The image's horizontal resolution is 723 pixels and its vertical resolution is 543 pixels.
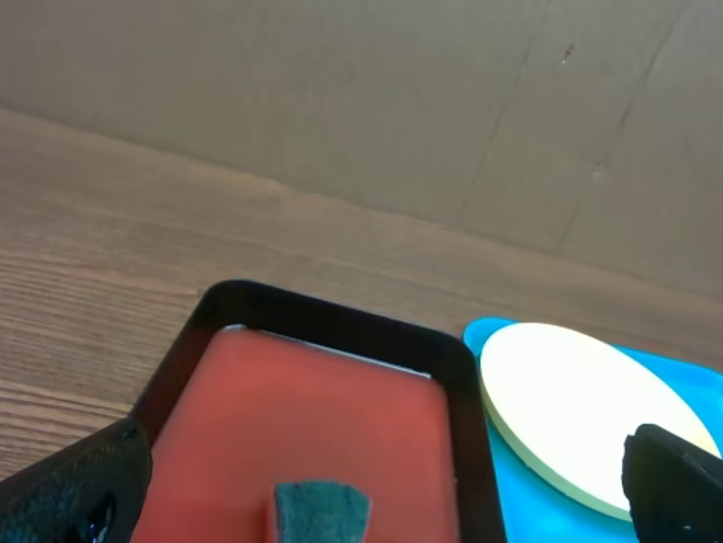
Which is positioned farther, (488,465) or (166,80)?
(166,80)

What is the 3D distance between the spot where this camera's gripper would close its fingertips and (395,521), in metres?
0.189

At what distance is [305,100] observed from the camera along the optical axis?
549 millimetres

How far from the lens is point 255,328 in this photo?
34.5cm

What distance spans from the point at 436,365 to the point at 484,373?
3.7 cm

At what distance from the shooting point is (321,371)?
0.331 metres

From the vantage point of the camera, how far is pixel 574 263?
0.627m

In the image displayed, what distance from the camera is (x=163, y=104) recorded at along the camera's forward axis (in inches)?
21.88

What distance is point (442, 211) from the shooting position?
61.0cm

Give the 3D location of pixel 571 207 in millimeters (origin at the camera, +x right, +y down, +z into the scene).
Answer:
(266, -81, 604)

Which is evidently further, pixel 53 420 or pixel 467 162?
pixel 467 162

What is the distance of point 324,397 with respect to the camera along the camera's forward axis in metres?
0.314

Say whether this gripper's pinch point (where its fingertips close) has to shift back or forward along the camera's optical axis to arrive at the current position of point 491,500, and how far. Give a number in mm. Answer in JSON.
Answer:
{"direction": "forward", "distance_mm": 155}

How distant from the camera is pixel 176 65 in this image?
0.535m

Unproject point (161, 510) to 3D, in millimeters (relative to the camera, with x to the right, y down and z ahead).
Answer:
(-93, 111, 232)

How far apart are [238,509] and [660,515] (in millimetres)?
209

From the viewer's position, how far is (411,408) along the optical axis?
1.073ft

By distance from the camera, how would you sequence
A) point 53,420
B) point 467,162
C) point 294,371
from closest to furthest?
point 53,420
point 294,371
point 467,162

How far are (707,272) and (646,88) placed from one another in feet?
0.928

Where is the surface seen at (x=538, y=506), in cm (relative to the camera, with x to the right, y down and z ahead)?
(10.8, 14.3, 29.0)

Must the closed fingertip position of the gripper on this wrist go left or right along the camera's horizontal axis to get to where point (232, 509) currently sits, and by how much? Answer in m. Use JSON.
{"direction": "left", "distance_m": 0.067}

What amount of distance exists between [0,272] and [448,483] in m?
0.325

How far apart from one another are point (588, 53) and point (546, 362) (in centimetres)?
34.7

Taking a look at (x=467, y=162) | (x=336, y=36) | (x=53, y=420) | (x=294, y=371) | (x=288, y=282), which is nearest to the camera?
(x=53, y=420)

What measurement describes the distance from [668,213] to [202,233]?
0.561 metres

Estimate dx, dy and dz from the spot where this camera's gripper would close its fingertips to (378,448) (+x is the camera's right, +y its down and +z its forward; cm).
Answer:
(0.6, 7.2, 19.7)
